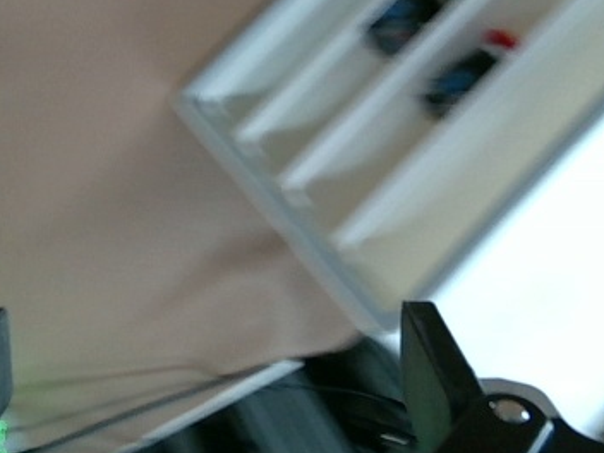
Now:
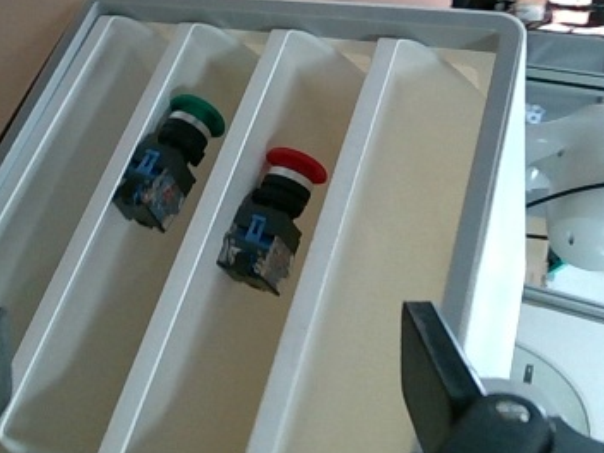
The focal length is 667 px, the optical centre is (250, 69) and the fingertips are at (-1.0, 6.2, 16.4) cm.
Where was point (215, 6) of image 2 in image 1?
out of view
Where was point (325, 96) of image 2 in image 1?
out of view
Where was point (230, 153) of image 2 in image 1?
[451, 18]
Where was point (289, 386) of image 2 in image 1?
[408, 171]
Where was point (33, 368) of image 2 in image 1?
[276, 113]
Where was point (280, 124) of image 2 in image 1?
[506, 11]
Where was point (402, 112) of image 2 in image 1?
[597, 21]
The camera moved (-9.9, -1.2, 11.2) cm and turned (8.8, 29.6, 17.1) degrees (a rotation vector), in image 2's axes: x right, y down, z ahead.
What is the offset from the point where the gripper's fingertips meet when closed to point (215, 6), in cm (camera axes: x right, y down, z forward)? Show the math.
Match in image 1: out of view, so can't triangulate
Depth by eye ≈ 41.2 cm
Right of the camera = (x - centre x) * depth / focal length = (215 - 250) * 41.2 / 667 = -2.2 cm
Down from the camera = (y - centre y) * depth / focal length = (6 - 69) * 41.2 / 667 = -3.9 cm
From the fingertips = (right, down, depth) - fingertips = (-2.2, -3.9, 41.2) - (-1.0, 6.2, 16.4) = (-1.2, -10.1, 24.8) cm
Between the fingers? no
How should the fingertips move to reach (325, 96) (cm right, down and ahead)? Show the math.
Match in image 1: out of view, so can't triangulate
Depth by eye ≈ 40.3 cm
Right of the camera = (x - centre x) * depth / focal length = (325 - 250) * 40.3 / 667 = 4.5 cm
Down from the camera = (y - centre y) * depth / focal length = (96 - 69) * 40.3 / 667 = 1.6 cm
From the fingertips = (right, down, depth) - fingertips = (4.5, 1.6, 40.3) - (-1.0, 6.2, 16.4) = (5.5, -4.6, 23.9) cm
Between the fingers? no
